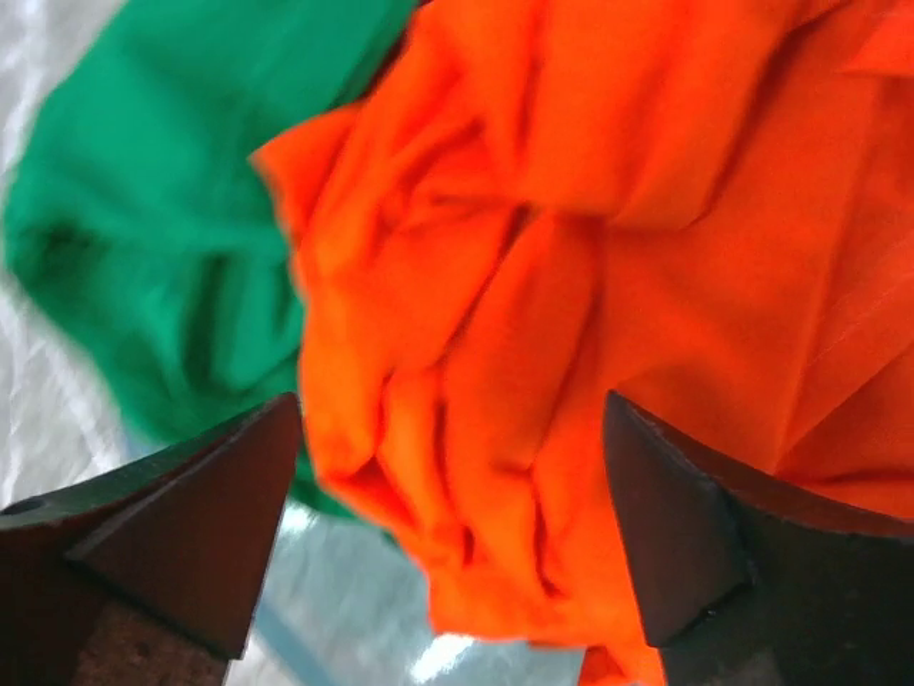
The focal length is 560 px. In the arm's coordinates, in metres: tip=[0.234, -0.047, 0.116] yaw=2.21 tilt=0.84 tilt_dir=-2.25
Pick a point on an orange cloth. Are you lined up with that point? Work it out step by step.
Orange cloth: pixel (649, 199)
Going straight down, the gripper lands at: (471, 397)
Offset right in the image ≈ 0.050 m
Offset up in the image ≈ 0.054 m
Image right, in the arm's axes = (cos(yaw), sin(yaw)) = (cos(2.21), sin(2.21)) = (-0.597, 0.803)
Image up, in the arm's axes = (-sin(yaw), cos(yaw)) = (-0.803, -0.597)
Move = offset right · image right + offset up · image up = 0.050 · (-0.597, 0.803) + 0.054 · (-0.803, -0.597) = (-0.073, 0.008) m
Goal = tip + move = (0.234, -0.047) + (-0.073, 0.008) = (0.161, -0.039) m
Distance to move = √((-0.073)² + 0.008²) = 0.073 m
Lined up (within 0.02 m)? 0.073 ≥ 0.02, so no
